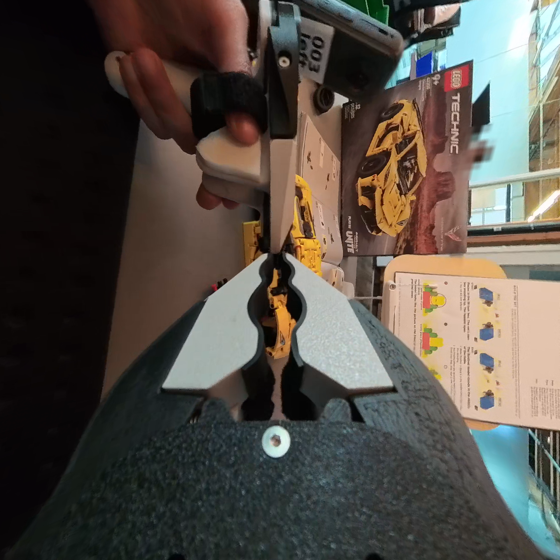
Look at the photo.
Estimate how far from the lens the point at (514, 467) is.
In camera coordinates, the point at (514, 467) has a depth of 3397 millimeters.

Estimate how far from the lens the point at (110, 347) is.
In camera coordinates, the point at (110, 347) has a depth of 183 millimeters.

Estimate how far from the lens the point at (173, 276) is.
In camera coordinates, the point at (173, 276) has a depth of 226 millimeters.

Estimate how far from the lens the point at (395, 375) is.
In camera coordinates, the point at (395, 375) has a depth of 67 millimeters.

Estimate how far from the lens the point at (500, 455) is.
In camera coordinates, the point at (500, 455) has a depth of 3449 millimeters.

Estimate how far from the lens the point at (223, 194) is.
In camera coordinates, the point at (223, 194) has a depth of 172 millimeters.

